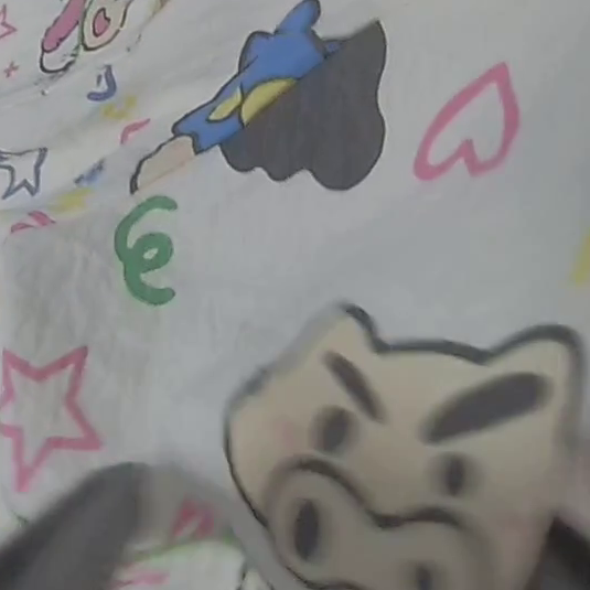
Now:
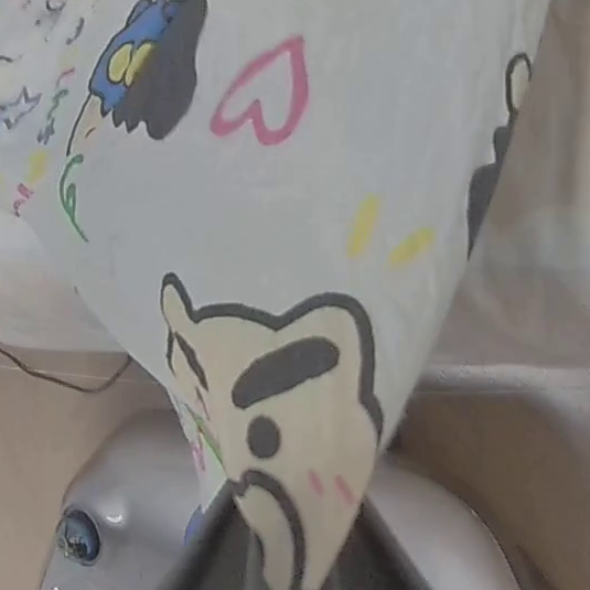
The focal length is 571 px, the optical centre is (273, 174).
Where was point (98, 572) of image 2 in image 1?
out of view
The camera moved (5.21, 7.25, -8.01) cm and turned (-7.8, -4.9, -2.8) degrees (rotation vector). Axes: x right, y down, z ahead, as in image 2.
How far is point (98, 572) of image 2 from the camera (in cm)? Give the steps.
Same point in image 1: out of view, so can't triangulate
Depth ≈ 39.4 cm
